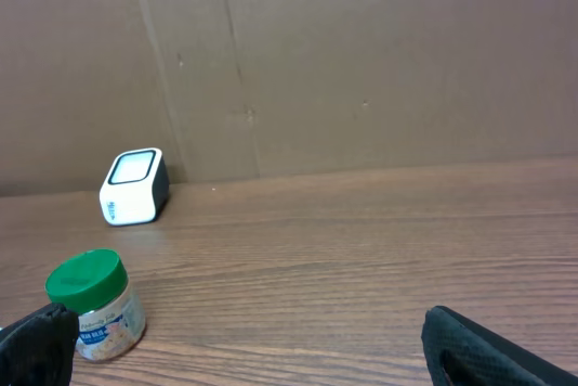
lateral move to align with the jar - 5.7 in left
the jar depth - 11.8 in
